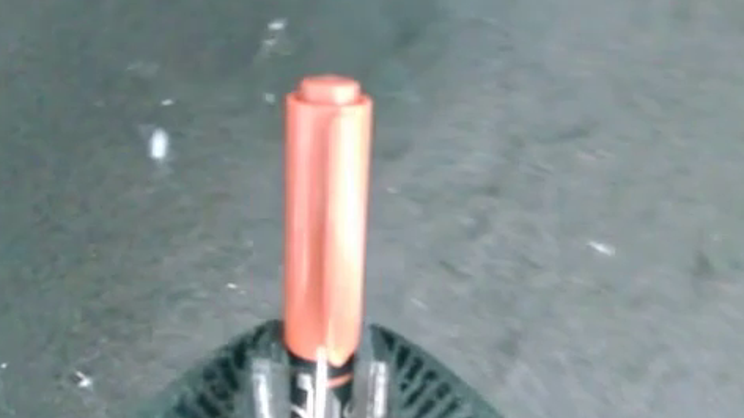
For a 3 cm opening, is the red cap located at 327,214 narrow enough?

yes

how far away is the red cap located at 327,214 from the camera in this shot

Depth: 11.9 cm.

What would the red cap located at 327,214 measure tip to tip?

It measures roughly 4.9 cm.

